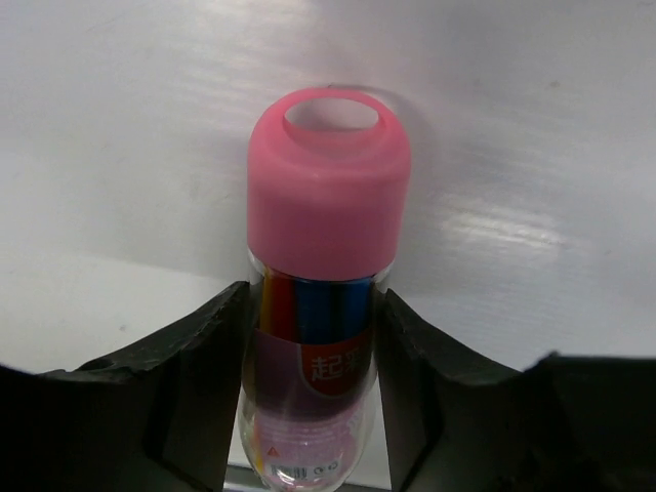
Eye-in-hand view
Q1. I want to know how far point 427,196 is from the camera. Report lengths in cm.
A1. Roughly 13.4 centimetres.

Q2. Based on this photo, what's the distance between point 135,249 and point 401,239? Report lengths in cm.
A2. 9.9 centimetres or so.

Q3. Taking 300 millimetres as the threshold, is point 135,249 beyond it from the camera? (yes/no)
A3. No

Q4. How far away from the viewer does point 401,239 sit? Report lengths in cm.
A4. Approximately 14.3 centimetres.

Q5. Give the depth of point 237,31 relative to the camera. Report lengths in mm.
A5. 112 millimetres, roughly.

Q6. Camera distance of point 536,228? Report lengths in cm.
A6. Close to 13.7 centimetres.

